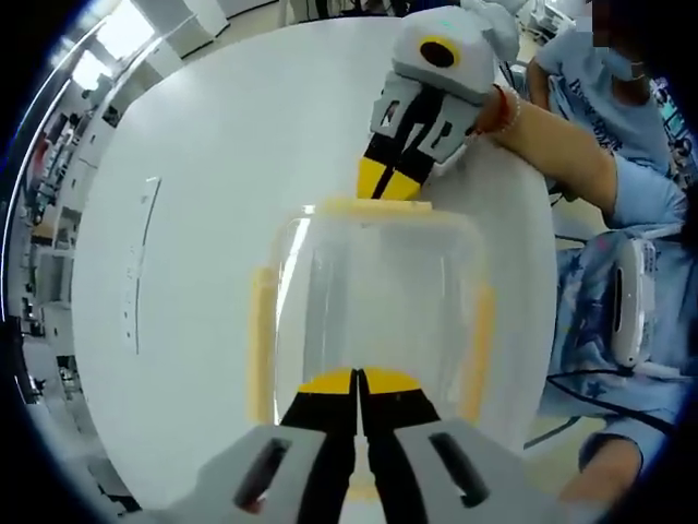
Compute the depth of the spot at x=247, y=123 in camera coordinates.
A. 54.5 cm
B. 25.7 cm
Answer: B. 25.7 cm
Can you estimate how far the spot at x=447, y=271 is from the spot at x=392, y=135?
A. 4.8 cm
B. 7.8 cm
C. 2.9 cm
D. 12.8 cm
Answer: D. 12.8 cm
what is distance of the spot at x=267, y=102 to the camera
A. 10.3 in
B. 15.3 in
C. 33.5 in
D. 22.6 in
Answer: A. 10.3 in
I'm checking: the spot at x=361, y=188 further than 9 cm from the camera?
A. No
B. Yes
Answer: B. Yes
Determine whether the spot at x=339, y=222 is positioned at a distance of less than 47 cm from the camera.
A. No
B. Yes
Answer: B. Yes
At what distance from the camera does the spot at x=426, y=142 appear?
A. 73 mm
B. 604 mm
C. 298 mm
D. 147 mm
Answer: D. 147 mm
